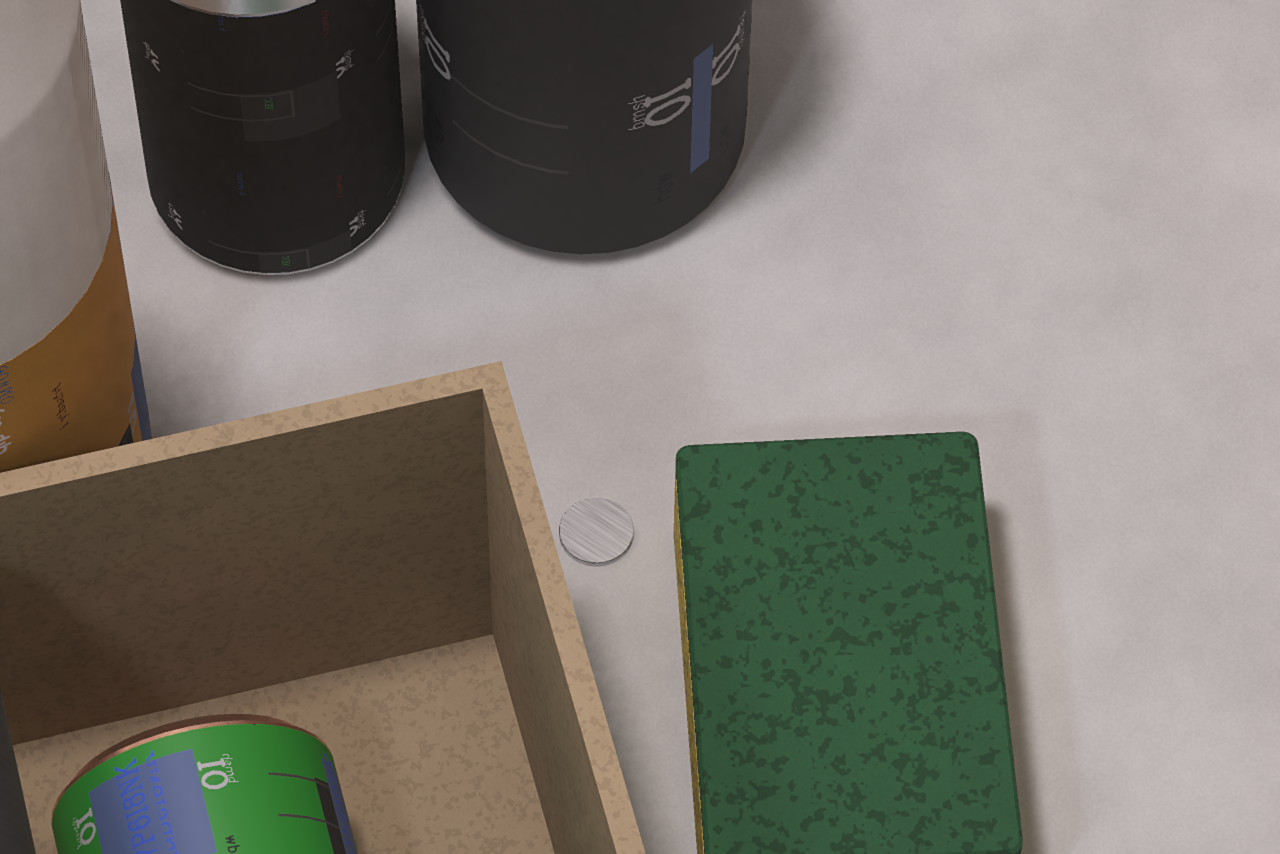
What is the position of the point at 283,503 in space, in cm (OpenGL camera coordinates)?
(-8.0, -1.7, -105.9)

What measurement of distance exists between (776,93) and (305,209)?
13.6 centimetres

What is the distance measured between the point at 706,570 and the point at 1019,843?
100 millimetres

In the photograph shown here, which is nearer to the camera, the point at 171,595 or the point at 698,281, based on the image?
the point at 171,595

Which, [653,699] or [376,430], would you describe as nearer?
[376,430]

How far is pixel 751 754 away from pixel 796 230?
0.17m

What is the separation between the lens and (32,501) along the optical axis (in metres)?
1.03

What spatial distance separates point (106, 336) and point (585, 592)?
0.546 feet

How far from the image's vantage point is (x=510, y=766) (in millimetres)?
1122

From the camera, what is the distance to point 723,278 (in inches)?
47.02

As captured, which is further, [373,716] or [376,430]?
[373,716]

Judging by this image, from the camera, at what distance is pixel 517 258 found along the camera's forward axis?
1197 millimetres

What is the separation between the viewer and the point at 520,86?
113.0 cm

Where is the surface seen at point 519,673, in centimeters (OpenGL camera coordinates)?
(-2.8, -5.7, -109.7)

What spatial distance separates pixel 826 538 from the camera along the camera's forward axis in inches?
43.73

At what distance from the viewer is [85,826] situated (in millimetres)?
1054

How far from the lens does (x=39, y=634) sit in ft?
3.54
